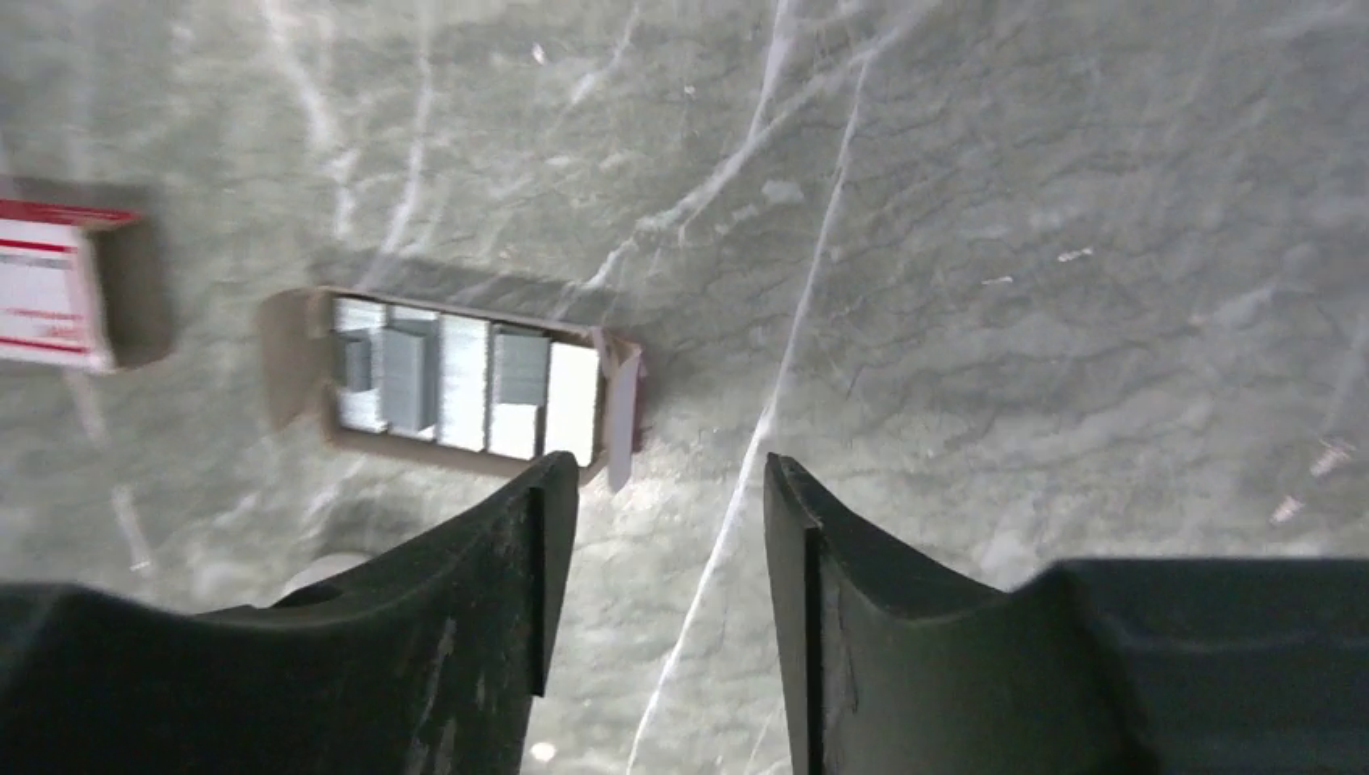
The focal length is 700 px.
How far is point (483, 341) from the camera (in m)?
0.17
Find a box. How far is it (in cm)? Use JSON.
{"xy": [87, 322], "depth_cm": 17.0}
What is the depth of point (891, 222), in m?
0.16
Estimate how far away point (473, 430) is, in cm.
18.2
